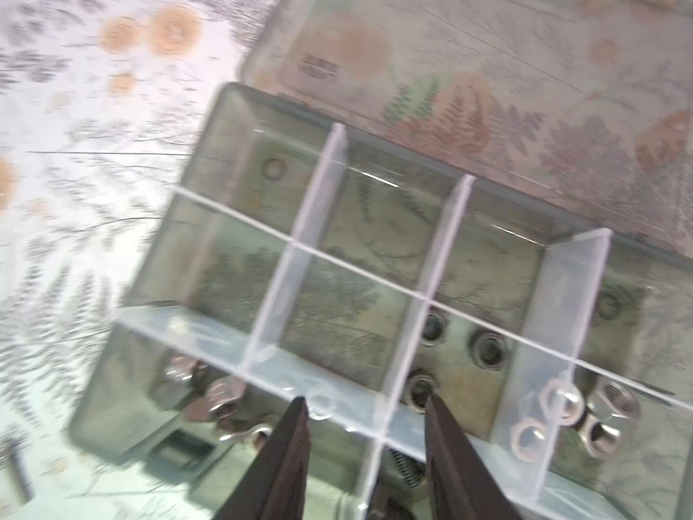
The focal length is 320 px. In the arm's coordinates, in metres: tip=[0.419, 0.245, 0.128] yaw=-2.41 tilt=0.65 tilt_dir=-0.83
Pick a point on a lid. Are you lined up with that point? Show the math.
Lid: at (558, 74)
Spot straight below the gripper: (369, 356)
Gap right in the image ≈ 0.137 m
Gap up in the image ≈ 0.186 m
Image right, in the arm's axes = (cos(yaw), sin(yaw)) = (cos(-2.41), sin(-2.41)) = (-0.744, -0.668)
Image up, in the arm's axes = (-sin(yaw), cos(yaw)) = (0.668, -0.744)
Move = gap right × image right + gap up × image up = 0.137 × (-0.744, -0.668) + 0.186 × (0.668, -0.744) = (0.022, -0.230) m
Goal = tip + move = (0.419, 0.245) + (0.022, -0.230) = (0.441, 0.015) m
Length of the move = √(0.022² + (-0.230)²) = 0.231 m
Lined up (within 0.02 m)? 0.231 ≥ 0.02, so no
